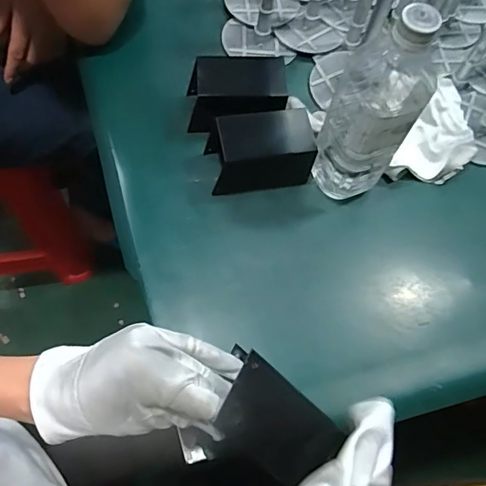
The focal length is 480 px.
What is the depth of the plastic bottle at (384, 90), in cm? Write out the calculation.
Edges: (433, 8), (320, 191)
Physical size: about 19.4 cm
Size in pixels = sqrt((433 - 320)^2 + (191 - 8)^2) = 215 px
Depth = focal length * physical size / size in pixels = 480 * 19.4 / 215 = 43.3 cm
